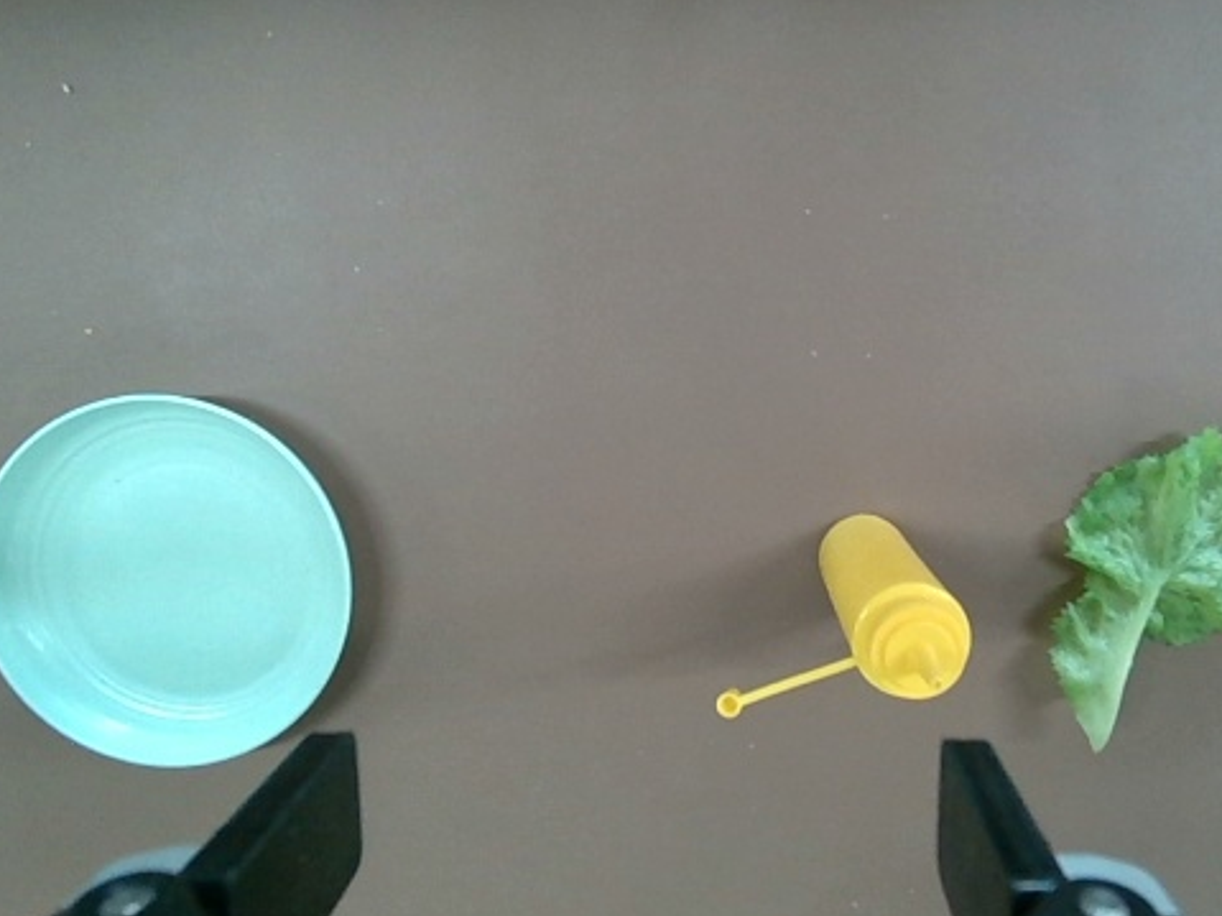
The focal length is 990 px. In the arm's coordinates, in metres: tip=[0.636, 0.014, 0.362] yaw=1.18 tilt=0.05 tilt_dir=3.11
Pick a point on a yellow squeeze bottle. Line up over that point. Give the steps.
Yellow squeeze bottle: pixel (906, 628)
Spot straight below the gripper: (708, 467)
Error right in the image ≈ 0.081 m
Error up in the image ≈ -0.046 m
Image right, in the arm's axes = (cos(yaw), sin(yaw)) = (cos(1.18), sin(1.18)) = (0.381, 0.925)
Image up, in the arm's axes = (-sin(yaw), cos(yaw)) = (-0.925, 0.381)
Move = error right × image right + error up × image up = 0.081 × (0.381, 0.925) + (-0.046) × (-0.925, 0.381) = (0.073, 0.057) m
New position = tip + move = (0.636, 0.014) + (0.073, 0.057) = (0.709, 0.071) m
Length of the move = √(0.073² + 0.057²) = 0.093 m
Lined up before moving (within 0.02 m)? 0.093 ≥ 0.02, so no
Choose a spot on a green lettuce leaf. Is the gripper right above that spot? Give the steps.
Green lettuce leaf: pixel (1179, 537)
Spot straight below the gripper: (708, 467)
Error right in the image ≈ 0.247 m
Error up in the image ≈ -0.038 m
Image right, in the arm's axes = (cos(yaw), sin(yaw)) = (cos(1.18), sin(1.18)) = (0.381, 0.925)
Image up, in the arm's axes = (-sin(yaw), cos(yaw)) = (-0.925, 0.381)
Move = error right × image right + error up × image up = 0.247 × (0.381, 0.925) + (-0.038) × (-0.925, 0.381) = (0.129, 0.214) m
New position = tip + move = (0.636, 0.014) + (0.129, 0.214) = (0.765, 0.228) m
Length of the move = √(0.129² + 0.214²) = 0.250 m
Lined up (within 0.02 m)? 0.250 ≥ 0.02, so no
